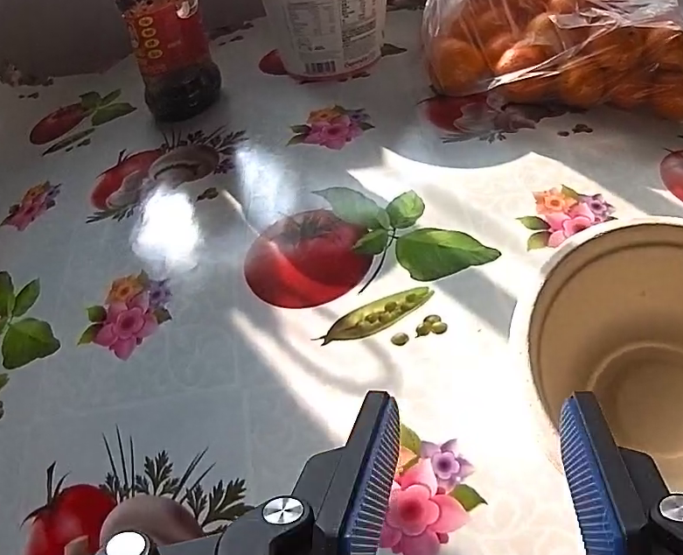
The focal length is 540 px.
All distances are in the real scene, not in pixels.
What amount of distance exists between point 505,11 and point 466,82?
6.4cm

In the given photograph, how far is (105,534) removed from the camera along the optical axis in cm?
20.2

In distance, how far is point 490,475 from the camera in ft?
0.628

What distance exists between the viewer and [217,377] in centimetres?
24.5

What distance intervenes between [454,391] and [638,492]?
0.145 m

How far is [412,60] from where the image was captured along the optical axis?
0.425 meters

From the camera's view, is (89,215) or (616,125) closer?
(616,125)

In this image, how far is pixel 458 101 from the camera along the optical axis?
369 millimetres

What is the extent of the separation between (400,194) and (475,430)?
0.149 meters

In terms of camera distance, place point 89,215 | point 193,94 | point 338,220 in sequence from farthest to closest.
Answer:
point 193,94 → point 89,215 → point 338,220

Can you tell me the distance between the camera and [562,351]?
18.8cm

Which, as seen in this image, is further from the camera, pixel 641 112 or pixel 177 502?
pixel 641 112

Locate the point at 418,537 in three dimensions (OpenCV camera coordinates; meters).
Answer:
(0.024, 0.096, 0.181)

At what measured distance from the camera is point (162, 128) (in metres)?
0.413

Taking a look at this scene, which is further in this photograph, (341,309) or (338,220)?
(338,220)

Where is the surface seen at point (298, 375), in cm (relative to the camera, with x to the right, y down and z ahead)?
(-2.0, 4.3, 23.8)

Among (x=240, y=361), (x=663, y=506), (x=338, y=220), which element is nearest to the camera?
(x=663, y=506)

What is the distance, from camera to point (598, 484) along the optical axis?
7.9cm

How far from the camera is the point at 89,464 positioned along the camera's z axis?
22.6 centimetres

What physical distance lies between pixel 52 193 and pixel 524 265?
1.161ft

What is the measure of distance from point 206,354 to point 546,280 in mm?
161

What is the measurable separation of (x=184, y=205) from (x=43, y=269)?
0.358 feet

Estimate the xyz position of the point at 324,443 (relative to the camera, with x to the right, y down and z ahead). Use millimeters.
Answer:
(-9, 67, 214)
